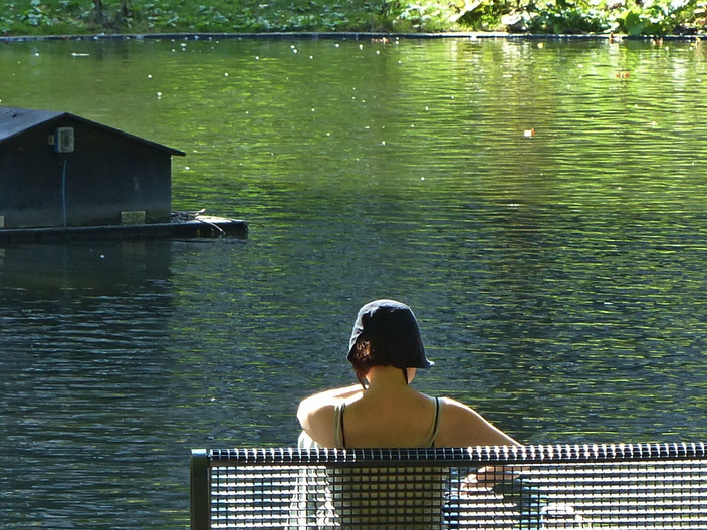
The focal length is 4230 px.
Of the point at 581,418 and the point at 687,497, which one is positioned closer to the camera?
the point at 687,497

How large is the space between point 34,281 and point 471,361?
9.60 m

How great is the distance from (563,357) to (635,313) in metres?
4.50

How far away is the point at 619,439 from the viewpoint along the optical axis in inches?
1132

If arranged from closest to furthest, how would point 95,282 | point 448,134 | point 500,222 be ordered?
point 95,282 → point 500,222 → point 448,134

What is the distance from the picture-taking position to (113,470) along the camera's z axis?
27.4 m

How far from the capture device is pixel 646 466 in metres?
14.6

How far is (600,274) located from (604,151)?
24.1 metres

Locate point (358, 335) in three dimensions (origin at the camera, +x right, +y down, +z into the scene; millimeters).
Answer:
(17, 262, 15662)

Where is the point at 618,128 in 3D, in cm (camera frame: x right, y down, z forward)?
(467, -240, 7486)

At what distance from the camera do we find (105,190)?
49942mm

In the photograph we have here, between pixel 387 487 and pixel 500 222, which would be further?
pixel 500 222

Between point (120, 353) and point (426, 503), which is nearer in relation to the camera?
point (426, 503)

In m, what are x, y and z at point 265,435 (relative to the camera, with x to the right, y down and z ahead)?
(-0.61, 1.18, 29.30)

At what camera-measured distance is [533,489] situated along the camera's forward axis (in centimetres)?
1465

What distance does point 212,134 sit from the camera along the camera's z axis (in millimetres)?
73221

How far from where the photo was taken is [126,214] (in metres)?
50.1

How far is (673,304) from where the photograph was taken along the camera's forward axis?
40.3 m

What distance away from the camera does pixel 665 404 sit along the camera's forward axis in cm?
3112

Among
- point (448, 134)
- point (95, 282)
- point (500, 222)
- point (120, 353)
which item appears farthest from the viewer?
point (448, 134)

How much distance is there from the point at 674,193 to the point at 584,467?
42.7 meters

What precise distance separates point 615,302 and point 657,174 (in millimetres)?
20846

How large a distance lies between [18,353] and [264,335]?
2.44m
